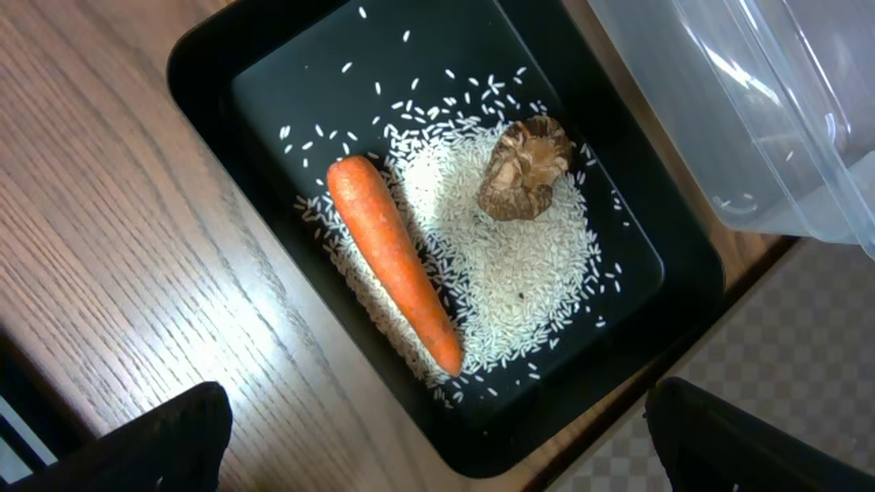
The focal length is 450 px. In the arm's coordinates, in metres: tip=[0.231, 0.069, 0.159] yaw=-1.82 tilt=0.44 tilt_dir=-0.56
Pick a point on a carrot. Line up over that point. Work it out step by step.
Carrot: at (357, 186)
Spot straight below the gripper: (400, 297)
Offset right in the picture ≈ -0.023 m
Offset up in the picture ≈ 0.058 m
Picture right, in the arm's axes = (cos(yaw), sin(yaw)) = (cos(-1.82), sin(-1.82)) = (-0.247, -0.969)
Picture up, in the arm's axes = (-sin(yaw), cos(yaw)) = (0.969, -0.247)
Move = offset right * picture right + offset up * picture up = -0.023 * (-0.247, -0.969) + 0.058 * (0.969, -0.247) = (0.062, 0.008) m
New position = tip + move = (0.231, 0.069) + (0.062, 0.008) = (0.293, 0.077) m
Distance to move = sqrt(0.062^2 + 0.008^2) = 0.063 m
Already lined up (within 0.02 m)? 0.063 >= 0.02, so no
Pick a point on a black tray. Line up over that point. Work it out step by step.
Black tray: at (256, 79)
Spot straight below the gripper: (400, 297)
Offset right in the picture ≈ -0.081 m
Offset up in the picture ≈ 0.119 m
Picture right, in the arm's axes = (cos(yaw), sin(yaw)) = (cos(-1.82), sin(-1.82)) = (-0.247, -0.969)
Picture up, in the arm's axes = (-sin(yaw), cos(yaw)) = (0.969, -0.247)
Move = offset right * picture right + offset up * picture up = -0.081 * (-0.247, -0.969) + 0.119 * (0.969, -0.247) = (0.135, 0.049) m
New position = tip + move = (0.231, 0.069) + (0.135, 0.049) = (0.366, 0.118) m
Distance to move = sqrt(0.135^2 + 0.049^2) = 0.144 m
Already lined up (within 0.02 m)? 0.144 >= 0.02, so no
